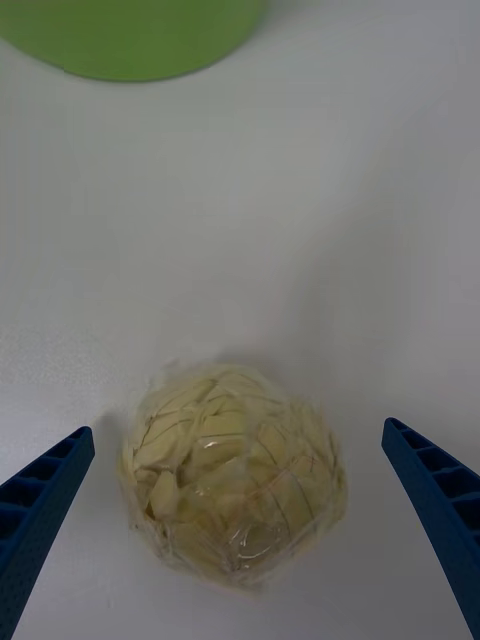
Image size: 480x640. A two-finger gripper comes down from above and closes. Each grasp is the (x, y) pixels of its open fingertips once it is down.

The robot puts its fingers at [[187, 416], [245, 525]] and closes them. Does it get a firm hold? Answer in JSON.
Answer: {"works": false, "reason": "too_narrow"}

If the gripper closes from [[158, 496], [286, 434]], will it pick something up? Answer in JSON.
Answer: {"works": false, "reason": "too_narrow"}

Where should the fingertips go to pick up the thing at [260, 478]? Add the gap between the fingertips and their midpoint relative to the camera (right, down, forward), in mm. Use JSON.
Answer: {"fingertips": [[100, 530], [335, 405]], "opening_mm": 84, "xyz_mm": [-4, 45, 125]}

